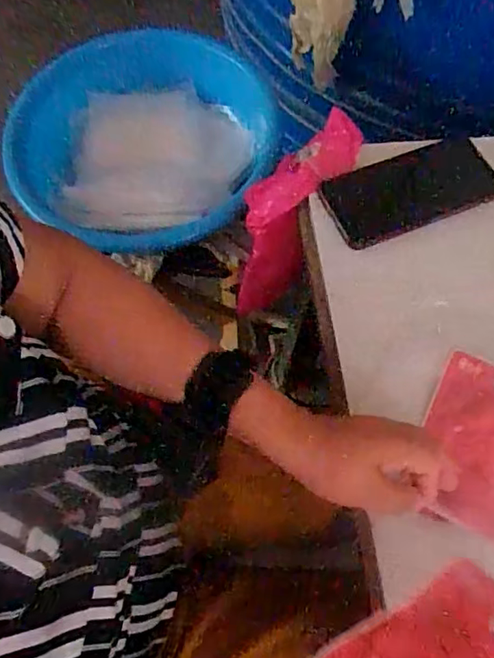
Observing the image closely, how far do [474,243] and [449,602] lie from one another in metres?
0.304

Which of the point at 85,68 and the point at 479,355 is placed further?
the point at 85,68

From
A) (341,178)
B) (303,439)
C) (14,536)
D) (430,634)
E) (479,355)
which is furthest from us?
(341,178)

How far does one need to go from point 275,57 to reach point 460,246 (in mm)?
556

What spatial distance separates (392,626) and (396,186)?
0.359m

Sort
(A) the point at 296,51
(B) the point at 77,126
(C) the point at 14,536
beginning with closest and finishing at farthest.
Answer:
(C) the point at 14,536 → (B) the point at 77,126 → (A) the point at 296,51

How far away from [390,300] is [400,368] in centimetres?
6.3

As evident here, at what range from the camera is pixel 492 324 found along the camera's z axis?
0.452m

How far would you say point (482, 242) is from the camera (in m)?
0.481

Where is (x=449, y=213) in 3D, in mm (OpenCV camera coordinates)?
(186, -106, 493)

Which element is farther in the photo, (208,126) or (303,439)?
(208,126)

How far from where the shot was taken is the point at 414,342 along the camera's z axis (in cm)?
44.7

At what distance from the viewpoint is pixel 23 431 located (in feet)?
0.824

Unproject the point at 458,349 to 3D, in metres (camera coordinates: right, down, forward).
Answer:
(0.175, 0.017, 0.444)

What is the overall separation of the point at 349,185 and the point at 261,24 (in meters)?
0.454

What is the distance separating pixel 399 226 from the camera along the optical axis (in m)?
0.491

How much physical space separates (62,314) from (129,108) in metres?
0.507

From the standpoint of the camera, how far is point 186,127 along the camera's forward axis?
751 millimetres

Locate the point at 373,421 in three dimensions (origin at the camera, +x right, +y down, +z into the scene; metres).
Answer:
(0.084, 0.062, 0.359)

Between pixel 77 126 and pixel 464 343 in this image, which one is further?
pixel 77 126

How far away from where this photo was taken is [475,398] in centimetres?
41.6

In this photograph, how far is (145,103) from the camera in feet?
2.466

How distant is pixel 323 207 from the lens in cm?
49.6
